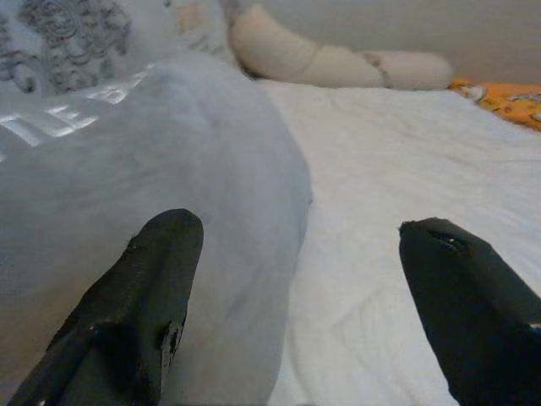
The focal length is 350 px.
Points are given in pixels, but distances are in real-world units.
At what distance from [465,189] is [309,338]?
16.73 inches

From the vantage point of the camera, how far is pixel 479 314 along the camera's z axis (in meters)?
0.07

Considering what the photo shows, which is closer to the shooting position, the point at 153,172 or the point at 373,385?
the point at 153,172

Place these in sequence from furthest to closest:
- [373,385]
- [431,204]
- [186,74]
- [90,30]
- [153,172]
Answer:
[431,204], [90,30], [373,385], [186,74], [153,172]

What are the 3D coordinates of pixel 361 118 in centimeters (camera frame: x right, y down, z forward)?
(22.3, -21.4, 85.2)

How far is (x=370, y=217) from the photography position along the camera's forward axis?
1.585 ft

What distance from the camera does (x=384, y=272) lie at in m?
0.39

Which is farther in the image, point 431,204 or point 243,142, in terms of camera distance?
point 431,204

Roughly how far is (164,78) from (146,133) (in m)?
0.05

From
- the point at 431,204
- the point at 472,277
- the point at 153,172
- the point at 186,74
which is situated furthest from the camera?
the point at 431,204

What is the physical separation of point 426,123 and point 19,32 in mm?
841

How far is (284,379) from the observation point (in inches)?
10.97

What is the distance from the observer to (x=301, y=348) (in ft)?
0.99

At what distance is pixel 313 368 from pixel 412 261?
22.6 cm

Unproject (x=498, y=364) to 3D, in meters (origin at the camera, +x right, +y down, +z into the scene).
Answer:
(0.042, 0.029, 0.063)

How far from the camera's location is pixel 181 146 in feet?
0.57

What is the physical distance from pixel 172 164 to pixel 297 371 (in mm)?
209

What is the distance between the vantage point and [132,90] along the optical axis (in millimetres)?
178

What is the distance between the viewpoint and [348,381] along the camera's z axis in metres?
0.28

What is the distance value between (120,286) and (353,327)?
0.975 feet

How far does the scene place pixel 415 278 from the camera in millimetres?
93

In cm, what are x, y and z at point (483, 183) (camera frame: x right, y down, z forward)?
(37.5, -4.0, 60.4)

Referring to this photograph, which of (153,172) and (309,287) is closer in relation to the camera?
(153,172)
